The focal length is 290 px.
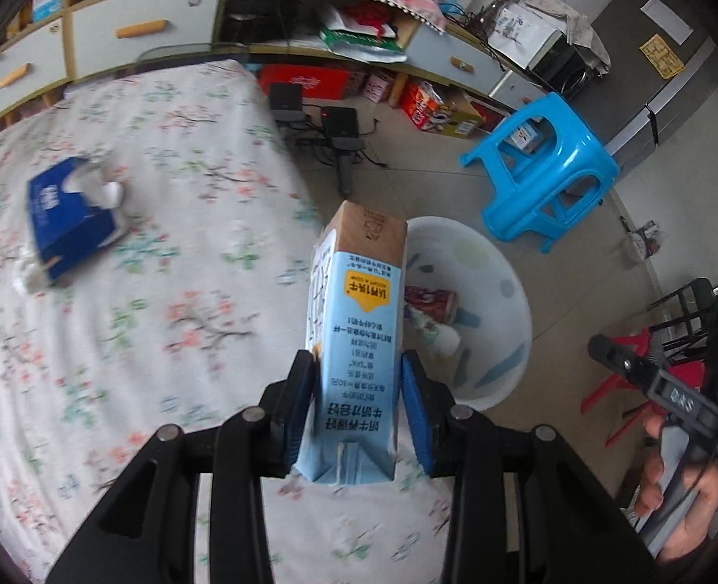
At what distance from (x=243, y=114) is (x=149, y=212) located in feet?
0.448

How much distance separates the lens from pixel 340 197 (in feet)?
2.156

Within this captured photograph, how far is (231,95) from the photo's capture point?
0.231m

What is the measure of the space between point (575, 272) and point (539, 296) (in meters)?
0.422

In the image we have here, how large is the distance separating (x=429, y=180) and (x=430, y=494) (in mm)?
831

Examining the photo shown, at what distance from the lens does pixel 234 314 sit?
6.37 inches

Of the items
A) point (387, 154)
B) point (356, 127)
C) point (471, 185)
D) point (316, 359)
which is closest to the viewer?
point (316, 359)

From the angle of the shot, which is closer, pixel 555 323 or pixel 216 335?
pixel 216 335

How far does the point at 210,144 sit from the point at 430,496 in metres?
0.317

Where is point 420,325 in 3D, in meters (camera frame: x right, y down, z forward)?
(0.067, 0.036, 0.310)

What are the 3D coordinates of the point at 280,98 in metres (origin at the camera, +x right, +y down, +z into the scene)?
(-0.185, -0.454, 0.557)

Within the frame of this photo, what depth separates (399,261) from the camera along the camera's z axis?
0.124 metres

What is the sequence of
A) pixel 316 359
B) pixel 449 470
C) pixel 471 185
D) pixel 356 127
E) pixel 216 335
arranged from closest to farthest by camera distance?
pixel 449 470 → pixel 316 359 → pixel 216 335 → pixel 356 127 → pixel 471 185

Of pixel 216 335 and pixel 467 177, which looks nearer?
pixel 216 335

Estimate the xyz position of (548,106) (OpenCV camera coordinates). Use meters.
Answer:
(0.577, -0.555, 0.603)

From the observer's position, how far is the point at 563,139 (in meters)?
0.580

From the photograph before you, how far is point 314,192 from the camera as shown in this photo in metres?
0.635

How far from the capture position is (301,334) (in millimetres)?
173

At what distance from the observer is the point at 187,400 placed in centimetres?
13.2

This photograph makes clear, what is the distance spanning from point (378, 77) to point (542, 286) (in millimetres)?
924

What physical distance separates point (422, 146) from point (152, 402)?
3.296 ft

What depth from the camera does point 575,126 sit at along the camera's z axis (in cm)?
54.2

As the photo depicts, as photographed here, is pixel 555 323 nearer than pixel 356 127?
No
